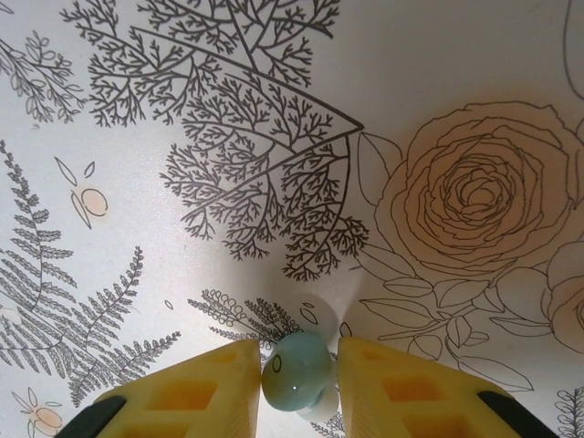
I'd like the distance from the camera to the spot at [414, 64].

~6.5 cm

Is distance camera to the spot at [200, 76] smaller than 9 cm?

yes

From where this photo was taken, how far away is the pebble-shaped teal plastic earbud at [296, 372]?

~8.5 cm

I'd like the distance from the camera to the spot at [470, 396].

~6.2 cm

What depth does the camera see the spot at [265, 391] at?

~8.8 cm

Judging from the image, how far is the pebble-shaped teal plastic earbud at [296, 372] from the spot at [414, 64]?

~7.1 cm

